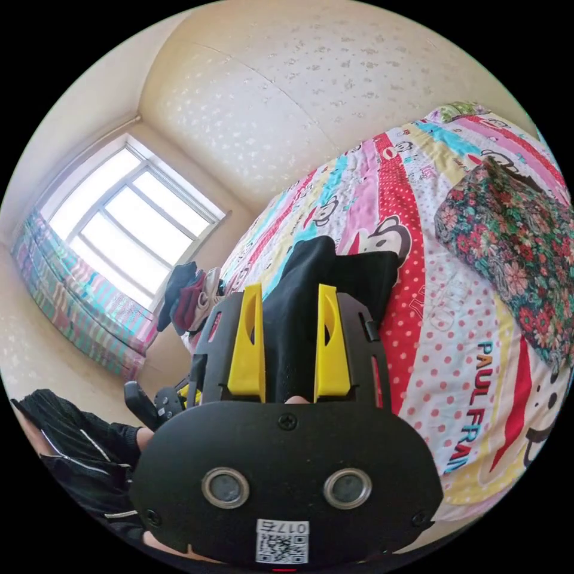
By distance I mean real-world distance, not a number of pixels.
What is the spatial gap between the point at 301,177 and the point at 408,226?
1554 millimetres

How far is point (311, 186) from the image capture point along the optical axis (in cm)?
100.5

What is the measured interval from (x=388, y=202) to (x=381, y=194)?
0.241 ft

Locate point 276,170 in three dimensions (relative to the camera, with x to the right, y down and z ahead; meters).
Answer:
(-0.120, -1.278, 1.467)

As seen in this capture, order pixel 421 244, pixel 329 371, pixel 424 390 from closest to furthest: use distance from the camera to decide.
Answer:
1. pixel 329 371
2. pixel 424 390
3. pixel 421 244

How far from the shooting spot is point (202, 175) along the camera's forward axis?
5.474ft

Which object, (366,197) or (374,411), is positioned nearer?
(374,411)

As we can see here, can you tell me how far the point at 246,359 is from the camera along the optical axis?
0.069 metres

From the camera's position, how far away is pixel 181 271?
0.775m

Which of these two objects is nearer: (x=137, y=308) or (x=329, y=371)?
(x=329, y=371)

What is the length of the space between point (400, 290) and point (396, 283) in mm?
18

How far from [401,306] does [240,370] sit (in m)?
0.247

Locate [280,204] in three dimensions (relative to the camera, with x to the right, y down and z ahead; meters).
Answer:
(-0.070, -0.787, 1.362)

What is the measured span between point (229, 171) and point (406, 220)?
209.4 centimetres

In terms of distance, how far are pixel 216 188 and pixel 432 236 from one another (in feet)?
7.640

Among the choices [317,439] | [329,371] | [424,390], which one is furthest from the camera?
[424,390]

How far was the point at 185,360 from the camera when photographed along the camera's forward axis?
4.948 ft

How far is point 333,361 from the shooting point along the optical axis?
68 mm

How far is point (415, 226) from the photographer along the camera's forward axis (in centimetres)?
27.2

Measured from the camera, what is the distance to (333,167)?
3.188ft

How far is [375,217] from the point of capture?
39.1cm

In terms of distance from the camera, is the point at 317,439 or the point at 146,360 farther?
the point at 146,360

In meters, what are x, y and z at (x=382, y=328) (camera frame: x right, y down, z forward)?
(0.140, 0.052, 0.220)
